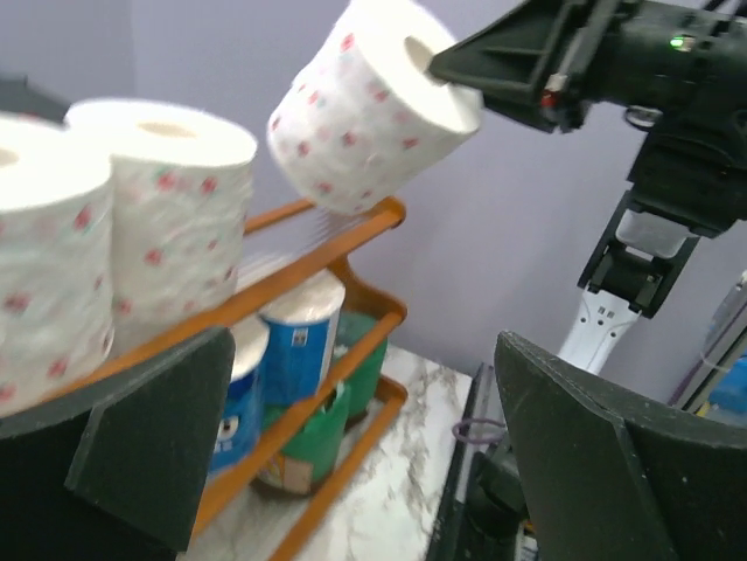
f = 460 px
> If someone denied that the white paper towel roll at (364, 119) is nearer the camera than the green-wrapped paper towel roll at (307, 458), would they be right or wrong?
wrong
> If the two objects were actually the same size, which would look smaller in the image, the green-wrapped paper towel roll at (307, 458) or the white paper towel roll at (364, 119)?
the green-wrapped paper towel roll
